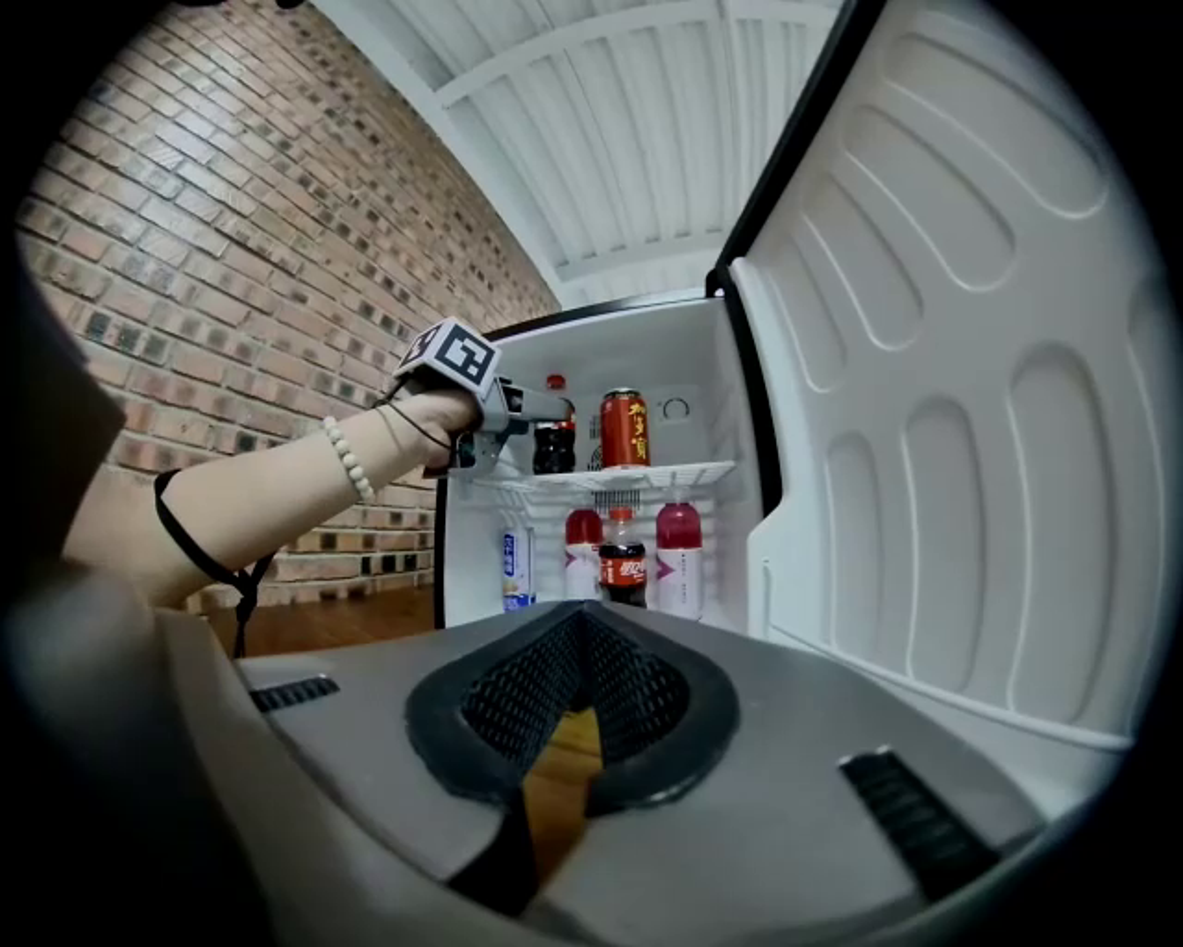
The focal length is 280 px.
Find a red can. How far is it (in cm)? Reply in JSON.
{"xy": [621, 409], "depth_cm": 36.2}
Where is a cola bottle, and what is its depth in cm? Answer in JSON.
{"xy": [621, 553], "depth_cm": 32.4}
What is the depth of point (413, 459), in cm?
21.6
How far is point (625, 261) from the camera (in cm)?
165.4
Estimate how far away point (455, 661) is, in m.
0.063
